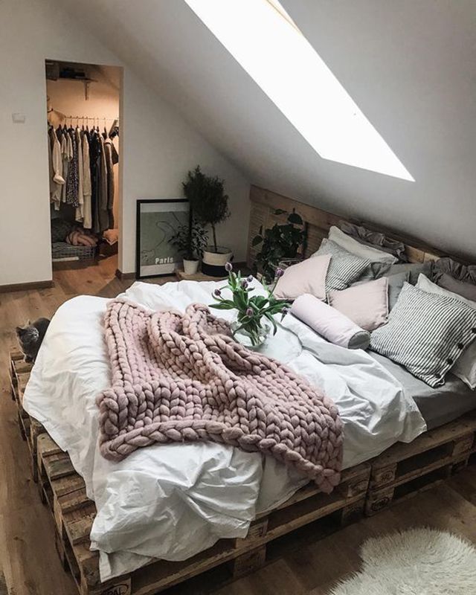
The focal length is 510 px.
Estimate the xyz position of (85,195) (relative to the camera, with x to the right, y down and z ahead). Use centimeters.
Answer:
(-147, -99, 496)

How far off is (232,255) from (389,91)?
121 inches

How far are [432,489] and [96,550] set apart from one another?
5.29 feet

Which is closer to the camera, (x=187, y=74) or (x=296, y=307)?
(x=296, y=307)

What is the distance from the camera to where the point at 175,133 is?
15.1ft

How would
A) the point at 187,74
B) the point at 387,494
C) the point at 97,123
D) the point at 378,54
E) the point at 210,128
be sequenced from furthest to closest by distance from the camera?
the point at 97,123 → the point at 210,128 → the point at 187,74 → the point at 387,494 → the point at 378,54

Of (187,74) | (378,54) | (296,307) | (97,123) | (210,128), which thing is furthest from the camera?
(97,123)

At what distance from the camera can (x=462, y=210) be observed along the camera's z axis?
2.55m

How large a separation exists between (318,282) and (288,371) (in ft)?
3.66

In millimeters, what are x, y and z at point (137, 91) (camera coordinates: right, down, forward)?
(-844, -1740, 4340)

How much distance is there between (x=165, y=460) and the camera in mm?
1682

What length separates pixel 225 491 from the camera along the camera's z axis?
1688mm

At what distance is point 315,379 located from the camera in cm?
216

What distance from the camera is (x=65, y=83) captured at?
500 cm

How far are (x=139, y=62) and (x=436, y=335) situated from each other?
304cm

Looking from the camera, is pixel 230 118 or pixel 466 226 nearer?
pixel 466 226

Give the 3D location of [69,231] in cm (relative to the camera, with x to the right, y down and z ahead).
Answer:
(-173, -68, 528)

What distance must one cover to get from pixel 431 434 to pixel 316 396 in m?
0.71

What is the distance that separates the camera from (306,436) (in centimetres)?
186

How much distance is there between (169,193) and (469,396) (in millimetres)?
3255

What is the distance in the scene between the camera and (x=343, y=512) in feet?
7.09

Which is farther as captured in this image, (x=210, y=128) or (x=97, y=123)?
(x=97, y=123)

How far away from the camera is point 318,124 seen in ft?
10.1
